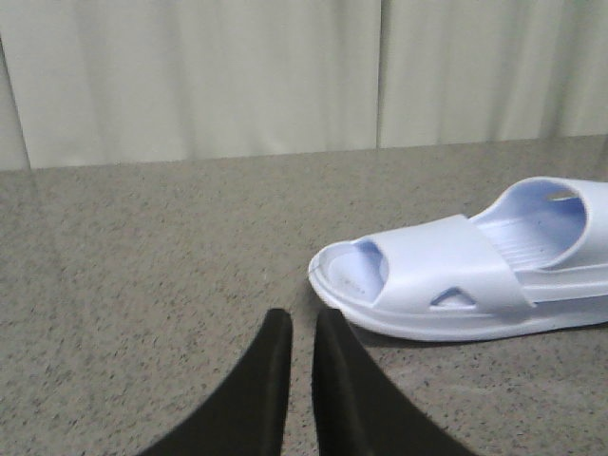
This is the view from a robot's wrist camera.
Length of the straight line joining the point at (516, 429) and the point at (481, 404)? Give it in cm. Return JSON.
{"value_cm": 2.2}
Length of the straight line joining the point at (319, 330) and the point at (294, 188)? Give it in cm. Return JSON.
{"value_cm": 43.4}
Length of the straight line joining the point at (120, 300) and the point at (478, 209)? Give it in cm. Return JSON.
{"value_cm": 36.0}
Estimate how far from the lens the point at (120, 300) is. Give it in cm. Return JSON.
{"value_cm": 34.8}
